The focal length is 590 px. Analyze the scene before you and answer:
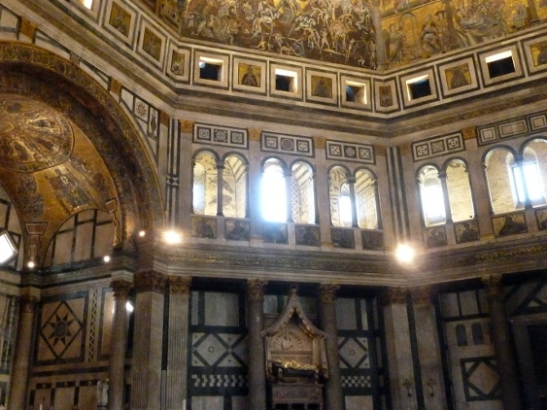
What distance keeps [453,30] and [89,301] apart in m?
17.5

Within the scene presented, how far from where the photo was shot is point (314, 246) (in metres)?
21.3

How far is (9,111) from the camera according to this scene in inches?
719

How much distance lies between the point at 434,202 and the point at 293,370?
28.4ft

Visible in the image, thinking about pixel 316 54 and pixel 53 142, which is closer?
pixel 53 142

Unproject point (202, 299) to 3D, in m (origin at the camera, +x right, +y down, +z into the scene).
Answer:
(-2.46, 3.28, 20.49)

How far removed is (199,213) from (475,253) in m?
9.73

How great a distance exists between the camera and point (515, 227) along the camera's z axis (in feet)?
68.3

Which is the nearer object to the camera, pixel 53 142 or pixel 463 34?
pixel 53 142

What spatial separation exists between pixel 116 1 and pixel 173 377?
480 inches

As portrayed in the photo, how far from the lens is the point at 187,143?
2095 cm

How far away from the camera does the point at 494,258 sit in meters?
20.7

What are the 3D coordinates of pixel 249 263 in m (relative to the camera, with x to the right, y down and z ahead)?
(-0.83, 1.99, 20.06)

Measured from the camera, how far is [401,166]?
76.7 feet

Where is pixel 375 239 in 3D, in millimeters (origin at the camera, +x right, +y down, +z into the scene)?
(3780, 1284, 22256)

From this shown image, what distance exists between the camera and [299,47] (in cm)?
2402

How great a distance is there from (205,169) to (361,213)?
6.36m

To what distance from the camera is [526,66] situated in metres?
22.3

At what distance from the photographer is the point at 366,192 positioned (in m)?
23.5

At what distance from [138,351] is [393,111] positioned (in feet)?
44.5

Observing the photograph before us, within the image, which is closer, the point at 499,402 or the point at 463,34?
the point at 499,402
